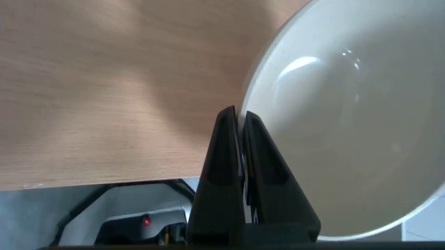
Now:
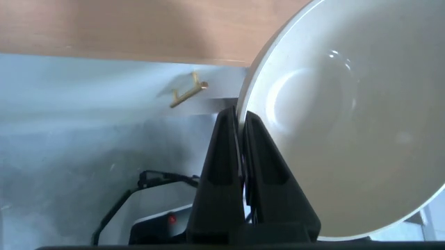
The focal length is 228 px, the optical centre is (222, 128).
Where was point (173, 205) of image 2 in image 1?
[150, 207]
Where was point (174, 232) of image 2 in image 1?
[146, 235]
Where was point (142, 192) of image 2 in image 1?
[119, 190]
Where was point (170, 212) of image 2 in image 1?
[145, 213]
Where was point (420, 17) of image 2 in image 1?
out of view
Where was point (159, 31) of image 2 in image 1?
[173, 76]
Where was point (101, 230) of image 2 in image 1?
[68, 222]
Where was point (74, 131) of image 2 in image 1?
hidden
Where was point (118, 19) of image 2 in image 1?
[121, 56]
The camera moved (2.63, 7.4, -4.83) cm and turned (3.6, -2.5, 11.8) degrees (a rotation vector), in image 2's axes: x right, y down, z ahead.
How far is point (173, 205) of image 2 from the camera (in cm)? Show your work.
Match in image 1: (150, 207)
Lens distortion: small
Without the rotation = (150, 207) rotated by (-3.6, 2.5, -11.8) degrees = (178, 235)
Parallax in y = 235 - 205 = 30 px
Pixels from centre = 235 - 128 = 107 px
Depth = (focal length * move down - pixels from centre * move ahead) / parallax = (228 * 7.4 - 107 * (-4.83)) / 30 = (1687.2 - (-516.81)) / 30 = 2204.01 / 30 = 73.5 cm
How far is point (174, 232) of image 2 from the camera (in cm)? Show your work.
Match in image 1: (146, 235)
Lens distortion: small
Without the rotation = (146, 235) rotated by (-3.6, 2.5, -11.8) degrees = (180, 264)
Parallax in y = 264 - 232 = 32 px
Pixels from centre = 264 - 128 = 136 px
Depth = (focal length * move down - pixels from centre * move ahead) / parallax = (228 * 7.4 - 136 * (-4.83)) / 32 = (1687.2 - (-656.88)) / 32 = 2344.08 / 32 = 73.3 cm
